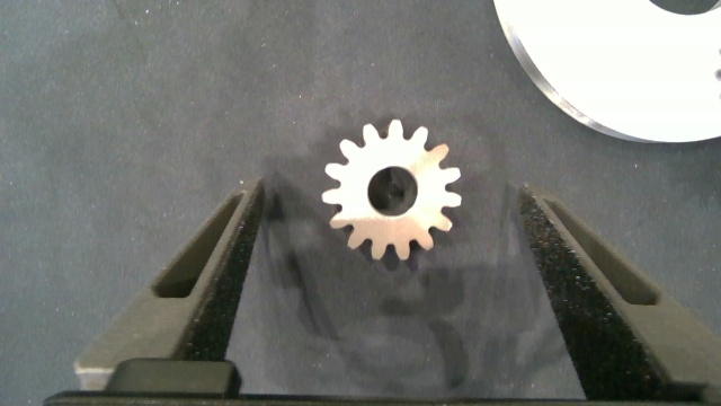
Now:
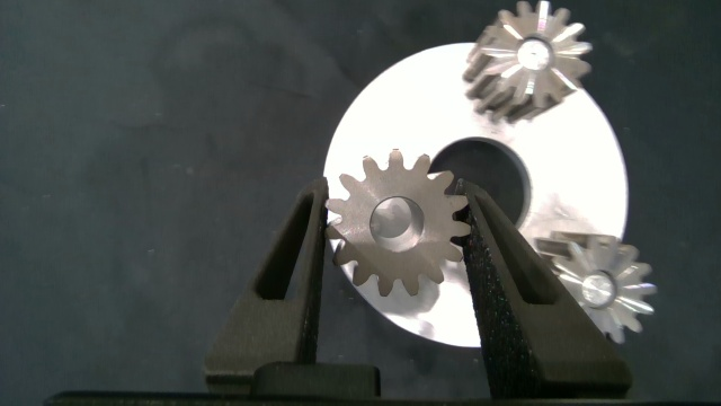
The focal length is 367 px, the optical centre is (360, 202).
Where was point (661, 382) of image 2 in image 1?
out of view
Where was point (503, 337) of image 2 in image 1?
on the gripper
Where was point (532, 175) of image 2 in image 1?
out of view
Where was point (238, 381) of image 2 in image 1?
on the gripper
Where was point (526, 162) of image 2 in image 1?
out of view
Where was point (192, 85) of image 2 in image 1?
out of view
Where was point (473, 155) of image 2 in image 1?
out of view
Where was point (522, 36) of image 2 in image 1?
out of view
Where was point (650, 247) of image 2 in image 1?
out of view
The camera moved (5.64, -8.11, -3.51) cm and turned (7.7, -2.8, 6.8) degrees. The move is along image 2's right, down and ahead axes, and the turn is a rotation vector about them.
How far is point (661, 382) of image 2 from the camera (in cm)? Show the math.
Same point in image 1: out of view, so can't triangulate
Estimated depth ≈ 17.4 cm
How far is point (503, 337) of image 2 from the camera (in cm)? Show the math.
Same point in image 1: it moves with the camera, so can't triangulate
Estimated depth ≈ 8.2 cm
